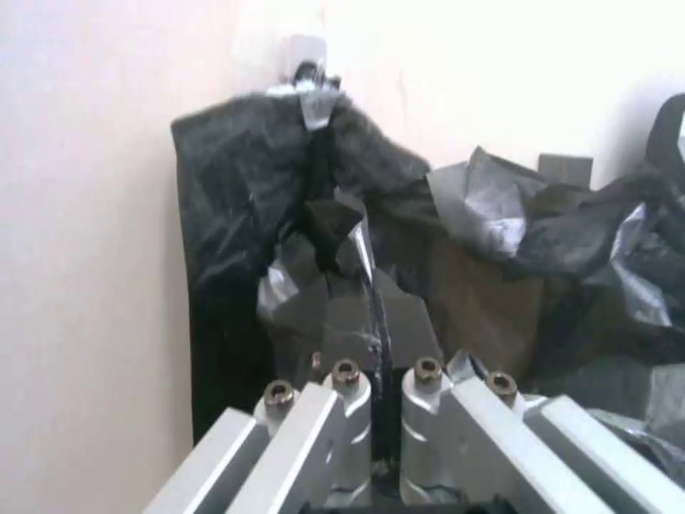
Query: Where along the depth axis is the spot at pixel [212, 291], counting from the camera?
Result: Depth: 32 cm.
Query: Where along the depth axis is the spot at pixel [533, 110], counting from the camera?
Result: Depth: 60 cm.
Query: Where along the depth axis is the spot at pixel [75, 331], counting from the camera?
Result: Depth: 35 cm.
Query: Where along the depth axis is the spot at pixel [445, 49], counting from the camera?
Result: Depth: 50 cm.
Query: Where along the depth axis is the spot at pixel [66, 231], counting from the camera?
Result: Depth: 33 cm.
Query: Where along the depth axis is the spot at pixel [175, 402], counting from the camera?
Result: Depth: 41 cm.
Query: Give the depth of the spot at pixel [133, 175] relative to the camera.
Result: It's about 35 cm away.
